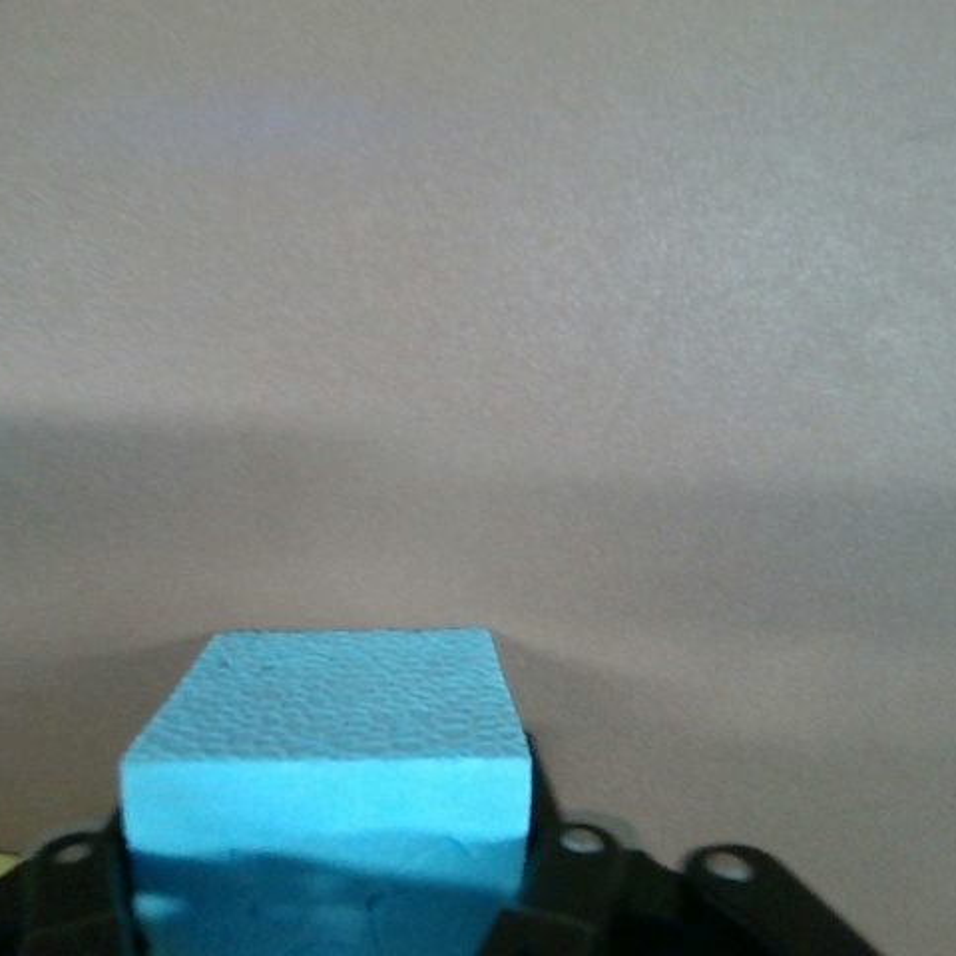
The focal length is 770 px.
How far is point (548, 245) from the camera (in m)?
0.155
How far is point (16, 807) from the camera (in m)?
0.172
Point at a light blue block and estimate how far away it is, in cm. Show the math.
Location: (327, 785)
Edge pixels: (122, 792), (528, 792)
Size in pixels = 528 - 122 = 406 px
Real size ≈ 5.8 cm
Distance = focal length * real size / size in pixels = 770 * 5.8 / 406 = 11.0 cm
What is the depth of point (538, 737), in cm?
16.9
